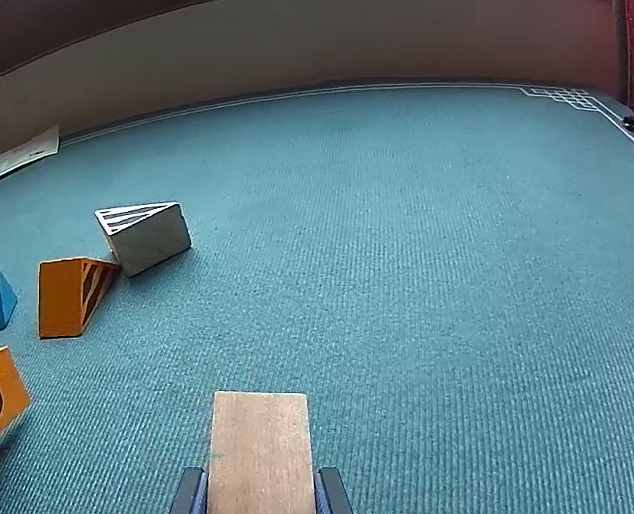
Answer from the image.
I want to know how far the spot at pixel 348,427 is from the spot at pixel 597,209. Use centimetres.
21.1 centimetres.
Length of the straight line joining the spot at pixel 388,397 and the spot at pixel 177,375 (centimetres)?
8.7 centimetres.
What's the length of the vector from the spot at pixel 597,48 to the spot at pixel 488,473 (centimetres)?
54.7 centimetres.
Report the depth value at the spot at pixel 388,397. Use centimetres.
16.5 centimetres.
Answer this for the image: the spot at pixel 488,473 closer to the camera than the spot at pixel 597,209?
Yes.
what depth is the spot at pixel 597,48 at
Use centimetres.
46.0 centimetres.
